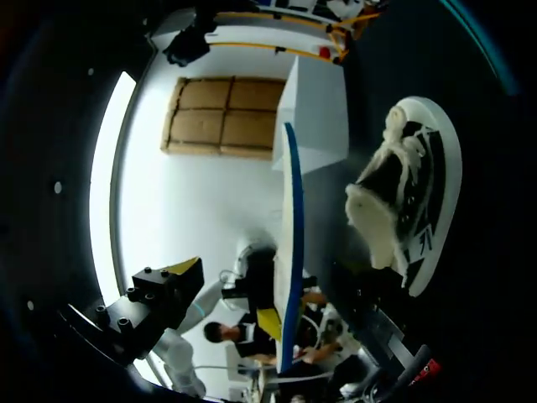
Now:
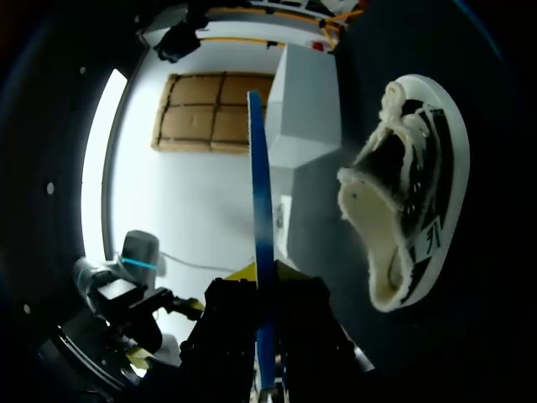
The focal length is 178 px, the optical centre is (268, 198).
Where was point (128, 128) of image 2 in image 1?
[138, 131]
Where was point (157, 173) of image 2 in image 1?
[166, 175]
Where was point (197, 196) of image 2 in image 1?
[206, 198]
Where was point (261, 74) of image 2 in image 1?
[269, 79]
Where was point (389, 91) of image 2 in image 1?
[392, 114]
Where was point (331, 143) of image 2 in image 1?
[338, 151]
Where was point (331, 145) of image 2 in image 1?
[339, 154]
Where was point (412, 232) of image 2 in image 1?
[406, 238]
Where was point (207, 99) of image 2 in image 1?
[216, 103]
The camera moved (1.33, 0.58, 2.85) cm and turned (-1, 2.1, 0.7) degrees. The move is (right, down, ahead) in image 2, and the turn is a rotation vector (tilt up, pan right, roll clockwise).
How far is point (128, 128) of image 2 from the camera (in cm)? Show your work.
Same point in image 1: (138, 131)
Lens distortion: too large to triangulate
Depth ≈ 134.8 cm
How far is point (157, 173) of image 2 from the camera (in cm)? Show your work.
Same point in image 1: (166, 175)
Lens distortion: too large to triangulate
Depth ≈ 143.3 cm
